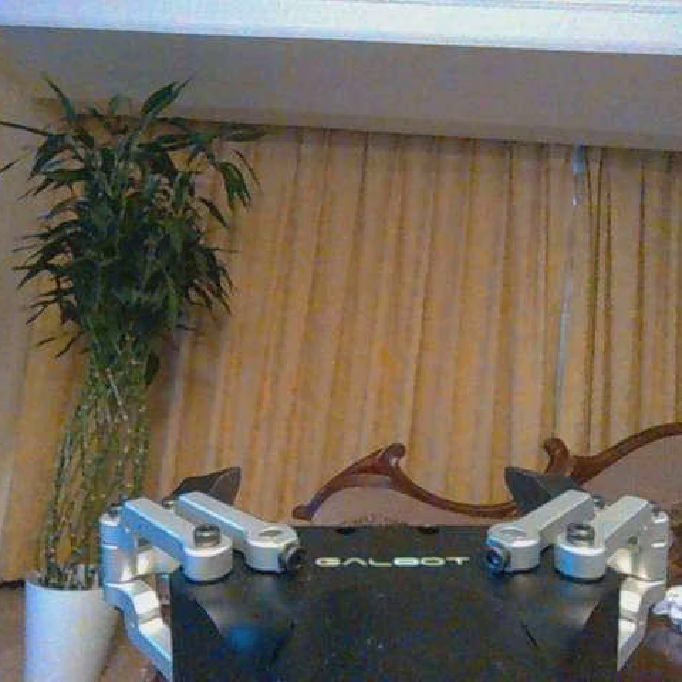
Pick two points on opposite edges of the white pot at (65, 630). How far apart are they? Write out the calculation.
Physical span ~ 26.5 cm
Opposite edges: (26, 630), (112, 632)
Span in the image = sqrt((112 - 26)**2 + (632 - 630)**2) = 86 px
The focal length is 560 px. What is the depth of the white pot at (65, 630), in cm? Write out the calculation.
Distance = focal length * physical span / span in the image = 560 * 26.5 / 86 = 172.6 cm
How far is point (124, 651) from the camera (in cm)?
207.5
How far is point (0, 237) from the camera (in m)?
2.427
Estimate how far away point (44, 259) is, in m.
1.865
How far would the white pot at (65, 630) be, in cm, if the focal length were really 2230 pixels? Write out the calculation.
Distance = focal length * physical span / span in the image = 2230 * 26.5 / 86 = 687.2 cm
